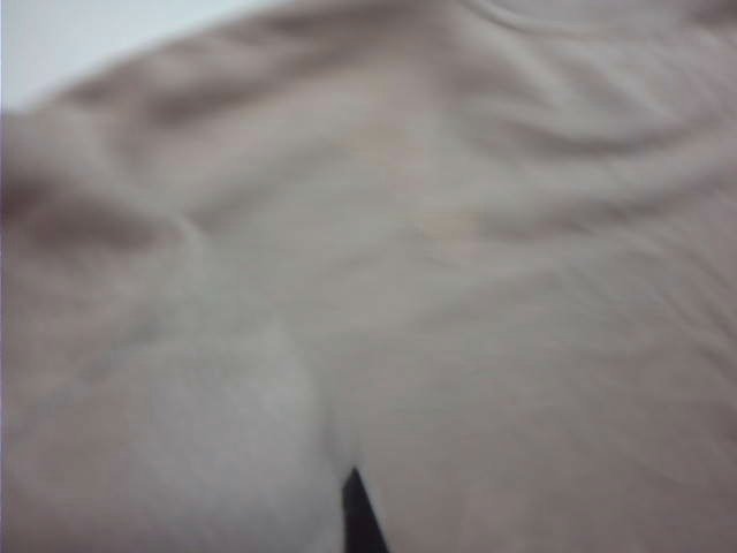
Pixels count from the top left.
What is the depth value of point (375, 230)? 19.0 cm
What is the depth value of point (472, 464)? 18.3 cm
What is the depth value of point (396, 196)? 19.5 cm
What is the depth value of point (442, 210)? 19.9 cm
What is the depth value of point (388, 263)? 18.9 cm
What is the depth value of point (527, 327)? 19.9 cm
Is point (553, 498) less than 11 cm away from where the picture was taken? No
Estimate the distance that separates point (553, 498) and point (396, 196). 12.3 cm
